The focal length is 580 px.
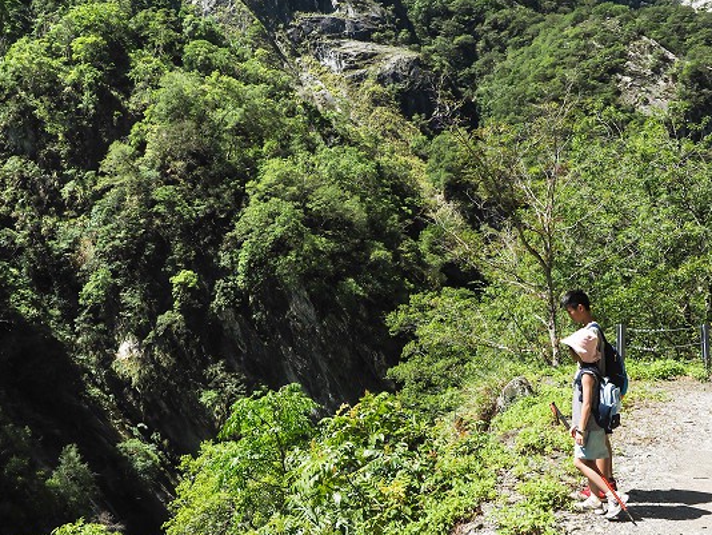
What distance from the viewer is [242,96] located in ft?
113

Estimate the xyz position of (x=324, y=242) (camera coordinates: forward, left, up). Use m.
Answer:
(30.08, 1.67, 1.33)

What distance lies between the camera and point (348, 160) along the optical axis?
35.8 metres

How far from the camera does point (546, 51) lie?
242ft

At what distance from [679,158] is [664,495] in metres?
16.8

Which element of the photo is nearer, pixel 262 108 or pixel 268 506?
pixel 268 506

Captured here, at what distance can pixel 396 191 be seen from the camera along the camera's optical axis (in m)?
41.3

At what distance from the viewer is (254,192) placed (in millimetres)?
30310

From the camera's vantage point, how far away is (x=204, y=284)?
2875 cm

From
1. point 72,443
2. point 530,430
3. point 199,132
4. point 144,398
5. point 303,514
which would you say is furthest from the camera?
point 199,132

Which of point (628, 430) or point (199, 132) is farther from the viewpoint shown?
point (199, 132)

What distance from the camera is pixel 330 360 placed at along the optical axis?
29484 millimetres

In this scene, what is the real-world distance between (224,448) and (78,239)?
80.7 feet

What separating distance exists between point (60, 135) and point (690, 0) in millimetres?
31657

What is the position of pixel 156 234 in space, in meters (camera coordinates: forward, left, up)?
(28.85, 10.15, 1.70)

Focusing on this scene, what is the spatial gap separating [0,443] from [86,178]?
16.8 meters

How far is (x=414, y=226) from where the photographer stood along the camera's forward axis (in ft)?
134

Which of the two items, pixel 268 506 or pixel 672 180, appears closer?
pixel 268 506

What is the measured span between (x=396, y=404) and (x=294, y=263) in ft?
75.0

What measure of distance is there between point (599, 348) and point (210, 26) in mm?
50195

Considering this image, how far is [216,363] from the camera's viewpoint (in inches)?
1056

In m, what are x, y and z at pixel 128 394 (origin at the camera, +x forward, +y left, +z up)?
(26.07, 10.40, -5.77)

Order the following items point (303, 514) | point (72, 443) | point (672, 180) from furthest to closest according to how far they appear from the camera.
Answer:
point (72, 443), point (672, 180), point (303, 514)
